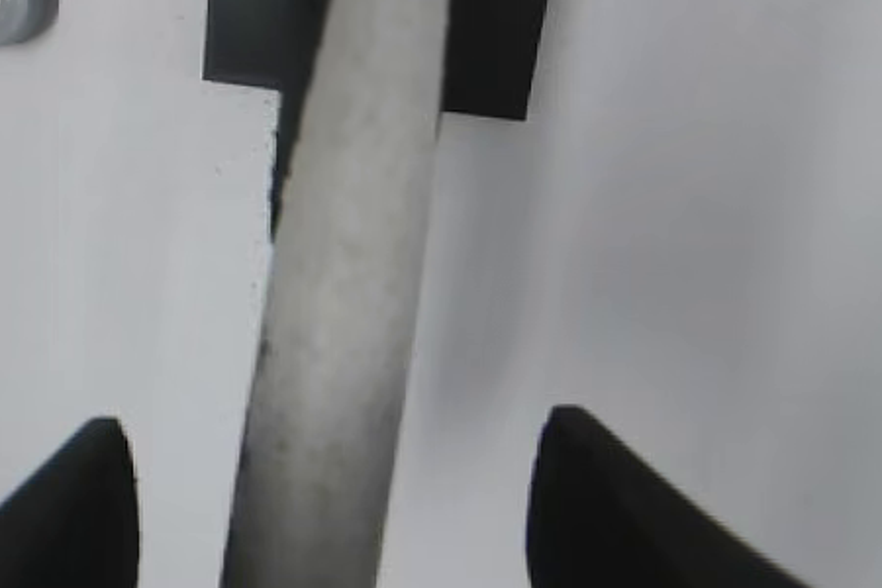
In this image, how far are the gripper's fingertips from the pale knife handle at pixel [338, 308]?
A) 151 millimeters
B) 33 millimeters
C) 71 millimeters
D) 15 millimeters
B) 33 millimeters
